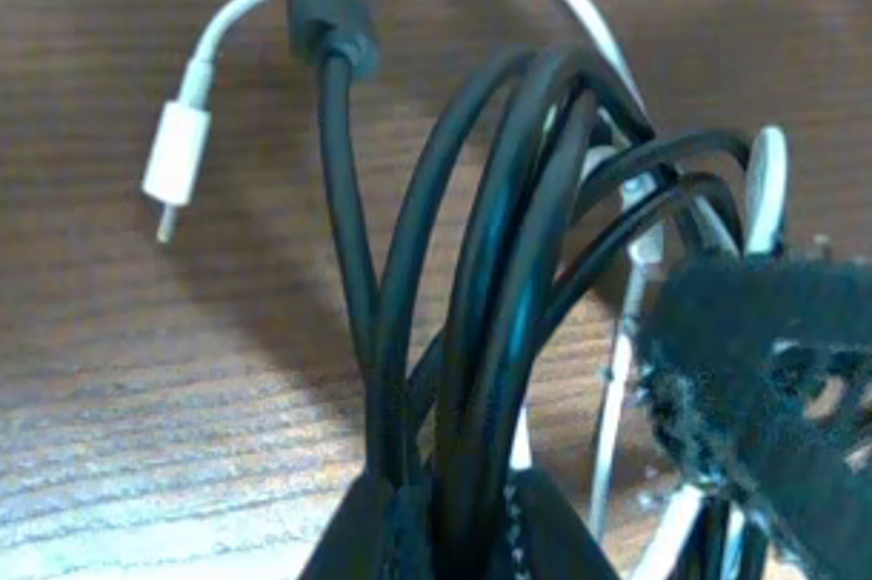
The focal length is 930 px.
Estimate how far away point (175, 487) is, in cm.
16.3
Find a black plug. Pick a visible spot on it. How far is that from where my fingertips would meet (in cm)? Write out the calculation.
Where the fingertips would meet: at (439, 521), depth ≈ 9.5 cm
Black plug: at (330, 10), depth ≈ 17.3 cm
Forward = object depth − fingertip depth = 17.3 − 9.5 = 7.8 cm
Right of the fingertips ≈ -2.1 cm
Down from the fingertips ≈ -6.8 cm
Straight-line distance = √(forward² + right² + down²) = √(7.8² + (-2.1)² + (-6.8)²) = 10.6 cm
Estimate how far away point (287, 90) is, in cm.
17.8
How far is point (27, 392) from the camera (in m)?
0.155
